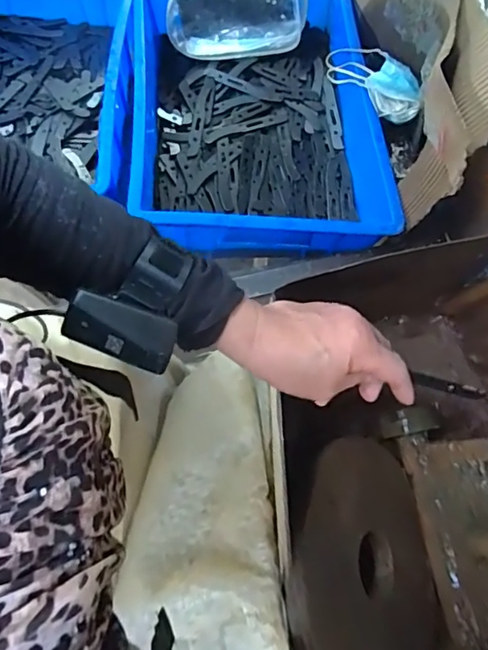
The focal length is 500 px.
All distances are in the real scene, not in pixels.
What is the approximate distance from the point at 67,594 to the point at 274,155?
0.55 meters

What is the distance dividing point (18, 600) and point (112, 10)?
30.28 inches

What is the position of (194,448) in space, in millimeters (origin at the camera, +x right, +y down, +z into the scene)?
(-51, 110, 558)

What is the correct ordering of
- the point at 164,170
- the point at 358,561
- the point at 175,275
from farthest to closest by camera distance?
the point at 164,170 → the point at 358,561 → the point at 175,275

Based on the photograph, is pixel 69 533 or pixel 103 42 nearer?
pixel 69 533

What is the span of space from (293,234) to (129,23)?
0.37m

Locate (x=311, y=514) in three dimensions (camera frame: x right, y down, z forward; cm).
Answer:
(5.5, 14.1, 47.0)

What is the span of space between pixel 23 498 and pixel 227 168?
0.52 meters

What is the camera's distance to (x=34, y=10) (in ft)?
2.22

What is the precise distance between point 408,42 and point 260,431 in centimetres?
45.1

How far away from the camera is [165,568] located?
55.8cm

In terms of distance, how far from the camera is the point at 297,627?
44.4 centimetres

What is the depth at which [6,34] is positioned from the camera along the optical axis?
2.238 ft

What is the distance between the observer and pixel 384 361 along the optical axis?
0.38 metres

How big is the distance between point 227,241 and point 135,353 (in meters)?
0.26

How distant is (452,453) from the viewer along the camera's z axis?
514 millimetres

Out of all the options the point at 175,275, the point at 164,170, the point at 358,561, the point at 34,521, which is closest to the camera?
the point at 34,521

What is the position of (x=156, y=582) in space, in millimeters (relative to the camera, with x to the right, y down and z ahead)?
(-84, 225, 558)

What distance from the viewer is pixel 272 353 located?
366 mm

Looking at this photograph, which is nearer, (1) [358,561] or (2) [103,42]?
(1) [358,561]

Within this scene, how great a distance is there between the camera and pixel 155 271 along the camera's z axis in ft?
1.11

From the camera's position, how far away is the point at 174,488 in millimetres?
563

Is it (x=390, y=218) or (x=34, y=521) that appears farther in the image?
(x=390, y=218)
